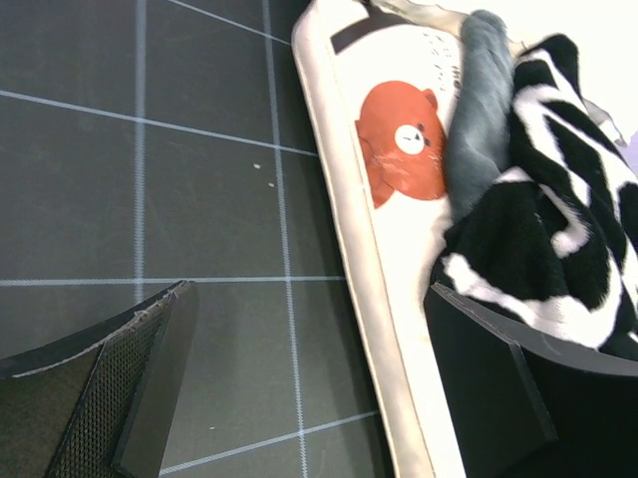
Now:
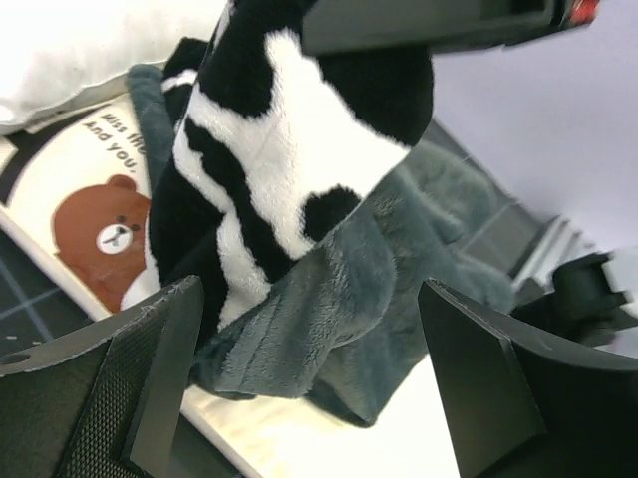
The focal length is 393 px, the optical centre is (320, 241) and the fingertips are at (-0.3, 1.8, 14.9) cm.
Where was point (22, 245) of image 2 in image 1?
[324, 94]
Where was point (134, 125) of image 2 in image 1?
[457, 60]
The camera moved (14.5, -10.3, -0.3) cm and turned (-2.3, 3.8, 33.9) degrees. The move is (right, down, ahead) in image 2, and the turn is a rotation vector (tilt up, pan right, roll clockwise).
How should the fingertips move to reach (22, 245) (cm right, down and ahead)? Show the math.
In image 1: (324, 94)
Lens distortion: small
Corrected for the turn = (324, 94) rotated by (2.3, -3.8, -33.9) degrees = (210, 106)
Shift in x = 210 - 22 = 188 px
Pixels from centre = 210 - 320 = -110 px
Depth = (focal length * move right - pixels from centre * move ahead) / shift = (393 * 14.5 - (-110) * (-0.3)) / 188 = (5698.5 - 33) / 188 = 5665.5 / 188 = 30.1 cm
Right of the camera: about -23.1 cm
Down from the camera: about 0.3 cm
From the fingertips = (right, down, depth) - fingertips = (-23.1, 0.3, 30.1) - (-0.3, 1.8, 14.9) = (-22.8, -1.5, 15.2) cm
Is that point where the fingertips would close? no
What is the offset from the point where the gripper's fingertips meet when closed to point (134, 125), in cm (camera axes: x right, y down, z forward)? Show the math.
In image 1: (457, 60)
Lens distortion: small
Corrected for the turn = (457, 60) rotated by (2.3, -3.8, -33.9) degrees = (304, 4)
Shift in x = 304 - 134 = 170 px
Pixels from centre = 304 - 320 = -16 px
Depth = (focal length * move right - pixels from centre * move ahead) / shift = (393 * 14.5 - (-16) * (-0.3)) / 170 = (5698.5 - 4.8) / 170 = 5693.7 / 170 = 33.5 cm
Right of the camera = (x - centre x) * depth / focal length = (134 - 320) * 33.5 / 393 = -15.9 cm
Down from the camera = (y - centre y) * depth / focal length = (125 - 241) * 33.5 / 393 = -9.9 cm
From the fingertips = (right, down, depth) - fingertips = (-15.9, -9.9, 33.5) - (-0.3, 1.8, 14.9) = (-15.6, -11.7, 18.6) cm
Is that point where the fingertips would close? no
